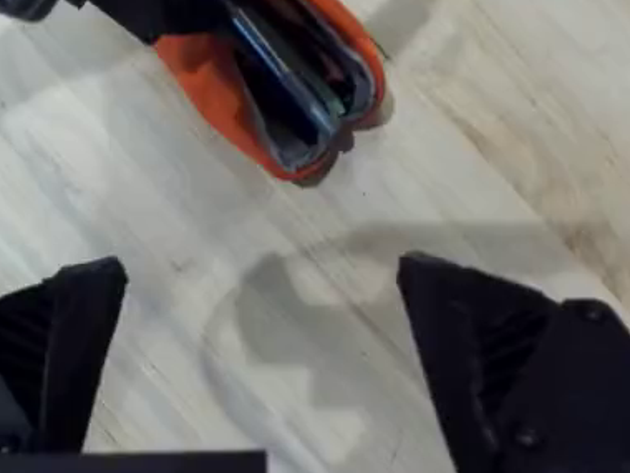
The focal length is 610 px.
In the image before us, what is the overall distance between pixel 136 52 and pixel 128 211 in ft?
0.382

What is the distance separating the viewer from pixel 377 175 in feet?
1.392

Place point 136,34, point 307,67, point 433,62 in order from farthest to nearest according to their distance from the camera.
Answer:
point 433,62
point 307,67
point 136,34

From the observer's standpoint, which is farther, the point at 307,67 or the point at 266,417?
the point at 266,417

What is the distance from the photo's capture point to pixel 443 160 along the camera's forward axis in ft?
1.382

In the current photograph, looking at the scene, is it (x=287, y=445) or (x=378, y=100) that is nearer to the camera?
(x=378, y=100)

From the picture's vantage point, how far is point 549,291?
0.423 meters

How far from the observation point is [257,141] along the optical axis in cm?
35.8

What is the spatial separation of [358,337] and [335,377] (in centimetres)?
3.3

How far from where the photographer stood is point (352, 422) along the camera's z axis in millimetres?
433

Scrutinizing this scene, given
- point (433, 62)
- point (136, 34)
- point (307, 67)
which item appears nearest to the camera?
point (136, 34)

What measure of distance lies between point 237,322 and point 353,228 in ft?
0.351

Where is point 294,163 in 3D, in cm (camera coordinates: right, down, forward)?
(-1.3, -4.5, 37.0)

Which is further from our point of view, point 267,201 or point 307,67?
point 267,201

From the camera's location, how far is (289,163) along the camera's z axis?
36.8 centimetres

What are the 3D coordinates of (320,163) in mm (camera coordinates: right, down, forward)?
(3, -47, 392)

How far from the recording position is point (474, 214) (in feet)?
1.384

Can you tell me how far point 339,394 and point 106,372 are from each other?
17.2 centimetres

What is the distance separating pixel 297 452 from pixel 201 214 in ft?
0.602

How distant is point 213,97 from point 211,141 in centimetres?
7.1

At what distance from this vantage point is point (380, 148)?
423mm

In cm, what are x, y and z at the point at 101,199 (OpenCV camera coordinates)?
(-15.8, -2.7, 43.7)

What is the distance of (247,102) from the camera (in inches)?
14.03
